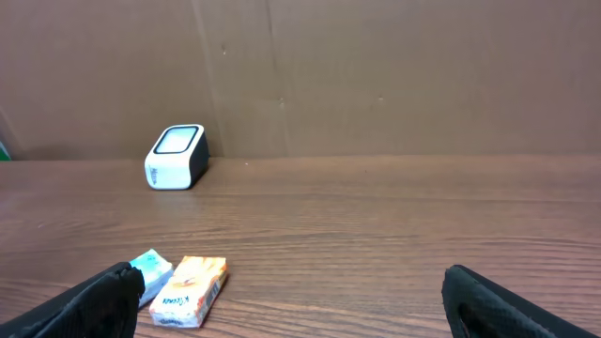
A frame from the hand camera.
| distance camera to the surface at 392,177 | 52.4 cm. |
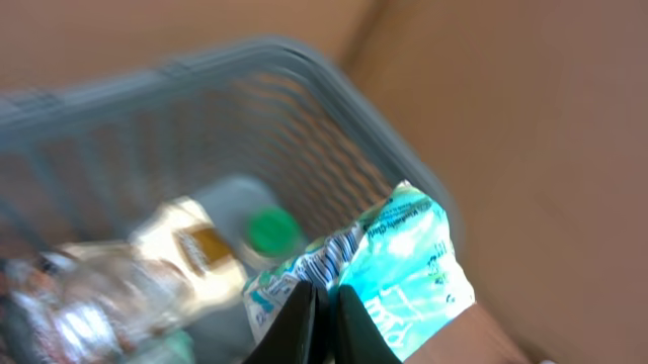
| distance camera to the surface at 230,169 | 50.6 cm. |
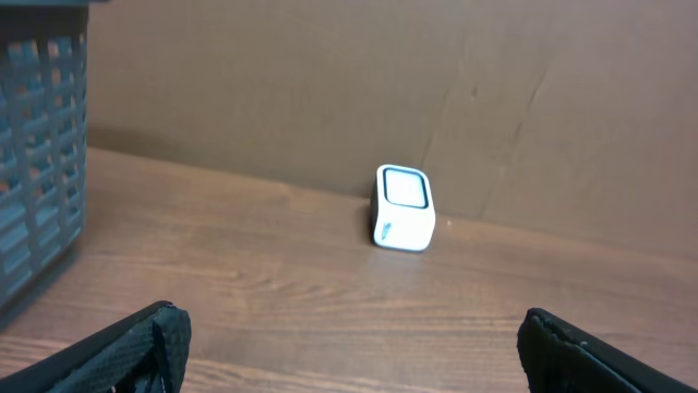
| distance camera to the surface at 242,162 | 66.2 cm. |
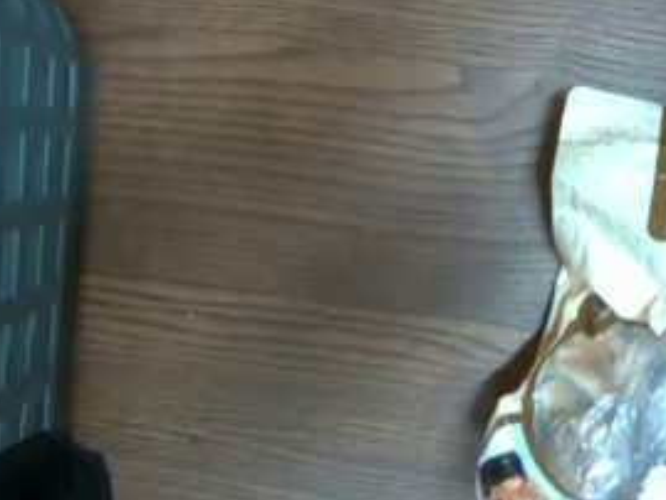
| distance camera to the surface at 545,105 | 37.7 cm. |
